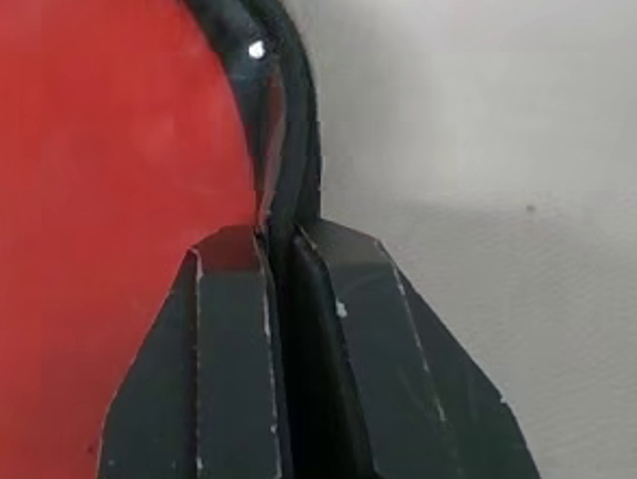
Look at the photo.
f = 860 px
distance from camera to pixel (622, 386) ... 111 mm
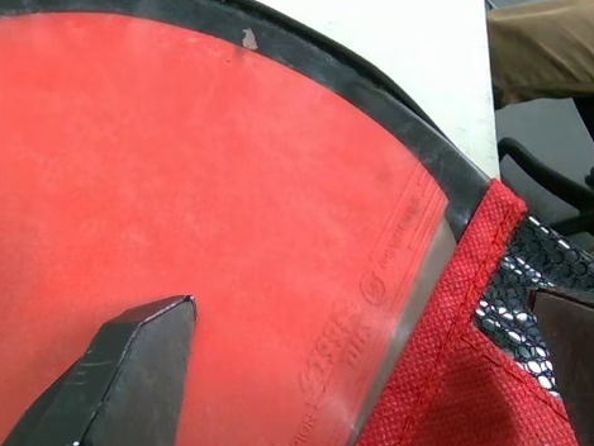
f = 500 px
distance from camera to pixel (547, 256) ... 125 mm
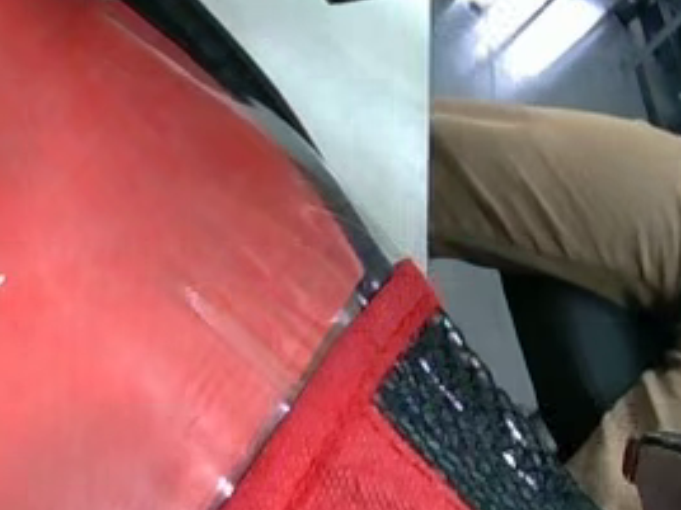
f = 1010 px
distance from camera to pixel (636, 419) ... 876 mm
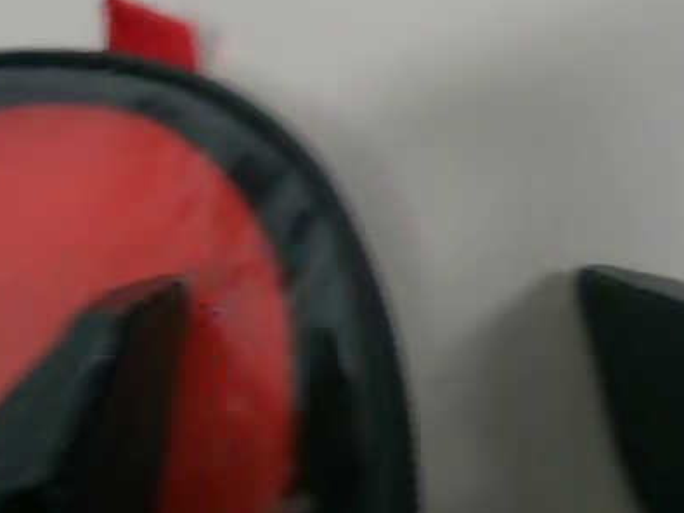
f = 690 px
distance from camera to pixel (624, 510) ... 92 mm
